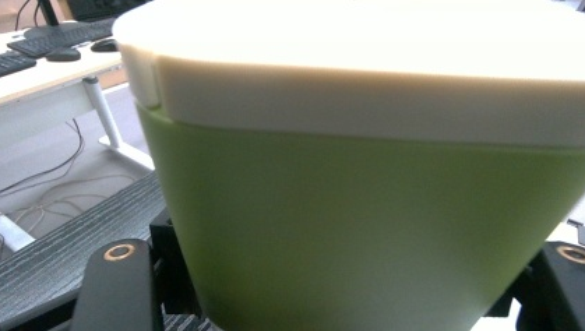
Prompt: please estimate depth for the green container at [360, 222]
Answer in a sentence.
Response: It's about 5.1 centimeters away.

Prompt: How far from the camera would you say point [112, 49] is? Tell me briefly.
Response: Roughly 107.3 centimeters.

Prompt: Where along the depth axis is point [35, 57], counting from the camera? Tell me briefly.
Response: Approximately 99.8 centimeters.

Prompt: So how far is the green container at [360, 222] from point [35, 57]? Answer in a sentence.
Response: It's about 133.0 centimeters.

